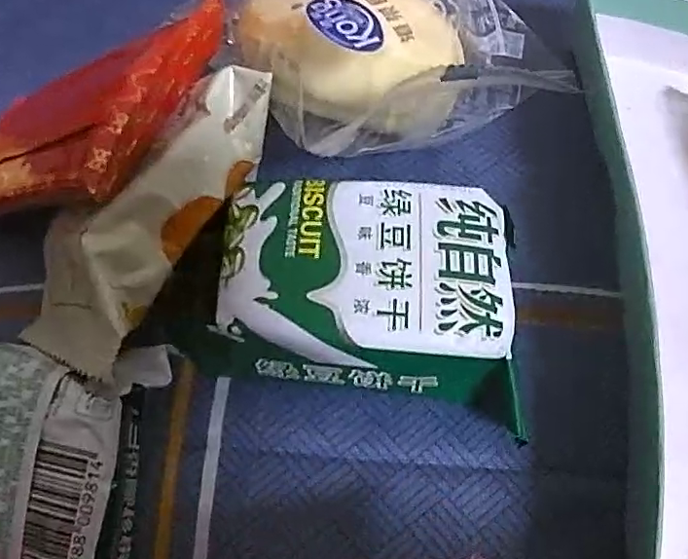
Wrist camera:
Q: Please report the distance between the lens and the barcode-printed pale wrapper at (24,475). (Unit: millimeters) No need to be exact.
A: About 105 millimetres.
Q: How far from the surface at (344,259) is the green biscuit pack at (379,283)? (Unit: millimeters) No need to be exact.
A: About 9 millimetres.
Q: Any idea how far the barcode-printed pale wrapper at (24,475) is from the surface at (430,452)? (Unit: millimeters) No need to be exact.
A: About 88 millimetres.
